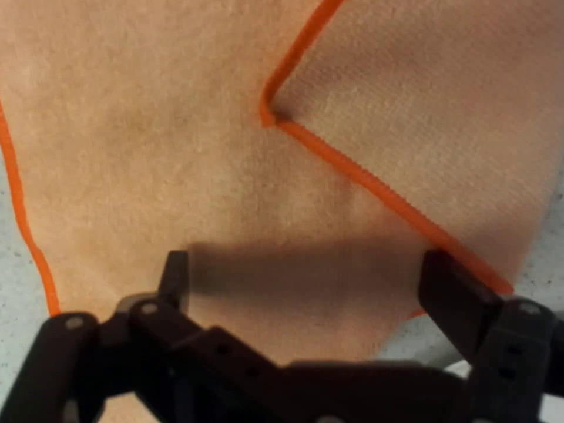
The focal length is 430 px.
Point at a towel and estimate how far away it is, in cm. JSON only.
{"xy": [420, 90], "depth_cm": 14.1}
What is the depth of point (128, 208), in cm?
16.9
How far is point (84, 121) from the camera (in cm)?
15.7
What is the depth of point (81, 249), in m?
0.179
